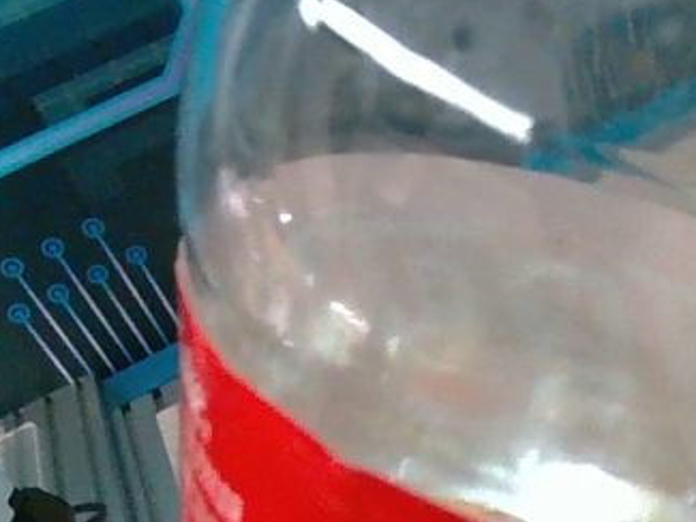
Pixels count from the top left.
(1) Give the 3D distance separating pixel <35, 82> and pixel <129, 418>.
A. 11.2 inches
B. 7.4 inches
C. 16.9 inches
Solution: A
(2) In this picture, how far from the camera is pixel <153, 202>?
A. 122.3 inches
B. 249.5 inches
C. 29.4 inches
D. 60.0 inches
Solution: C
(3) Quick one: depth of pixel <97, 60>?
A. 261.5 inches
B. 26.9 inches
C. 122.6 inches
D. 57.4 inches
Solution: B
(4) At what distance from the camera does pixel <35, 82> appear?
A. 16.8 inches
B. 10.6 inches
C. 26.6 inches
Solution: C
(5) From the camera, how far is pixel <114, 458>?
A. 54.2 inches
B. 13.6 inches
C. 27.1 inches
Solution: C
(6) What is the distance between the camera and pixel <174, 358>?
A. 118.8 inches
B. 61.0 inches
C. 31.4 inches
Solution: C
(7) How far away does pixel <129, 418> sit from the point where this was shot?
A. 18.4 inches
B. 29.4 inches
Solution: B
